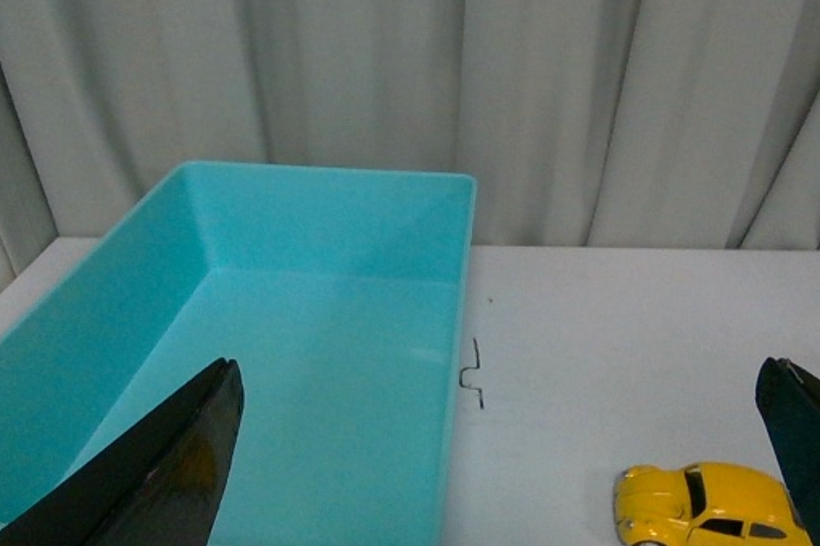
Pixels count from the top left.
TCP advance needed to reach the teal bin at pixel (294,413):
227 mm
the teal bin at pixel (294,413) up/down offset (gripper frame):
246 mm down
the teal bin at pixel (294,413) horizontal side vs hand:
left
